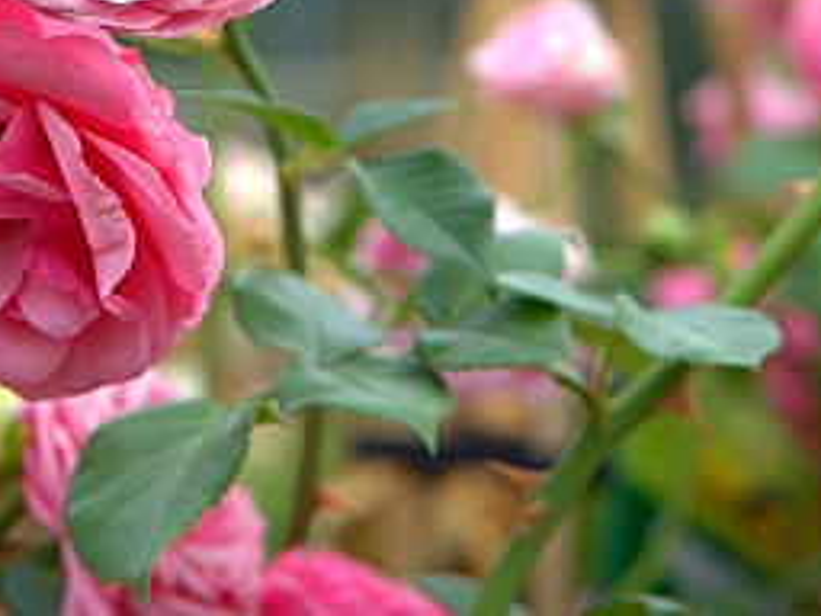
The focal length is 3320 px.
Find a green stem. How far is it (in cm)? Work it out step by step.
Position in the image: (296, 261)
Endpoints: (238, 24), (309, 530)
Apparent span = √((309 - 238)² + (530 - 24)²) = 511 px
True span ≈ 8.5 cm
Distance from the camera = focal length · true span / apparent span = 3320 · 8.5 / 511 = 55.2 cm
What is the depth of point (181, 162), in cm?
45.2
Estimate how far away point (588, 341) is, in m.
0.512
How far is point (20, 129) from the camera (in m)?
0.448
